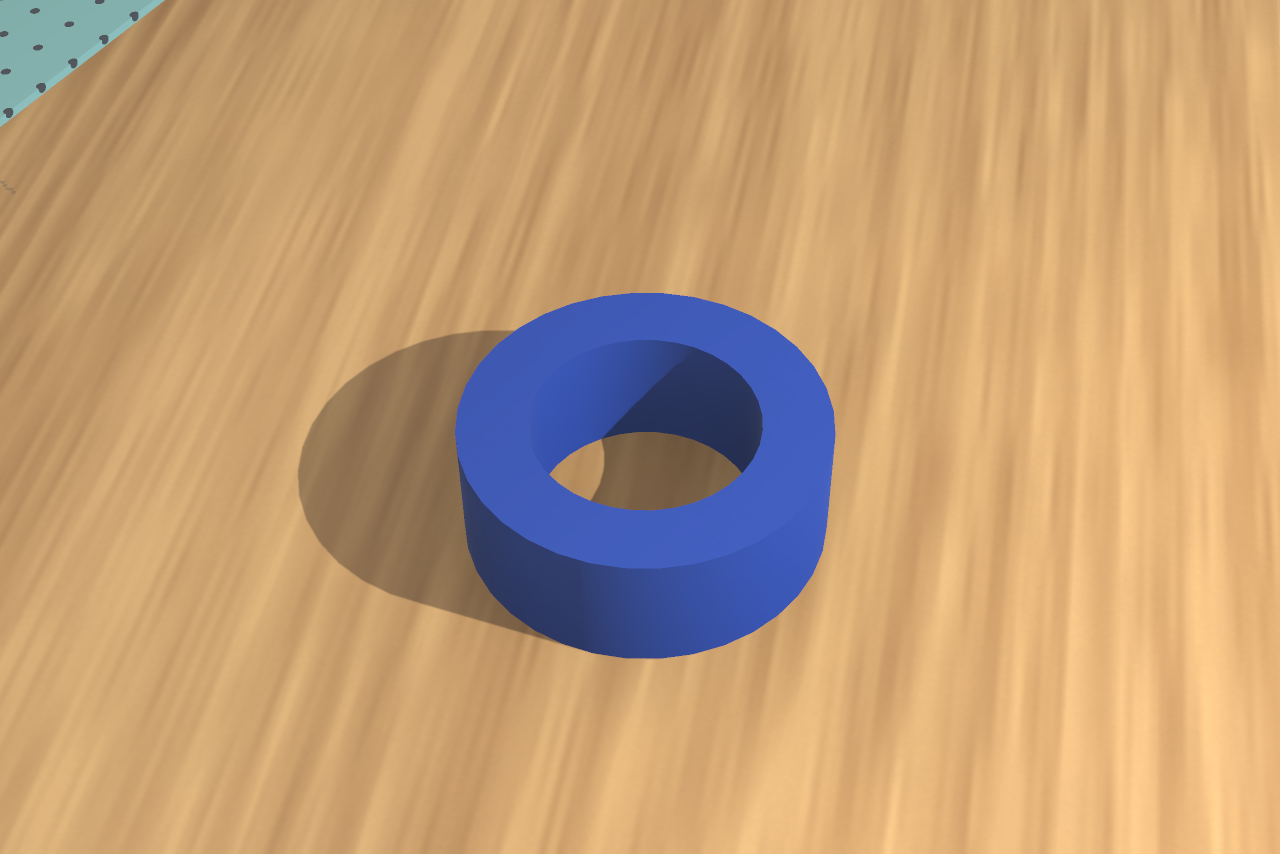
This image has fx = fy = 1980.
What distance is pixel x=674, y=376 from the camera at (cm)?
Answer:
29
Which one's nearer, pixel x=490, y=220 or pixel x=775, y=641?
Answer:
pixel x=775, y=641
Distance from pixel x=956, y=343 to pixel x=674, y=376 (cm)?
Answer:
5
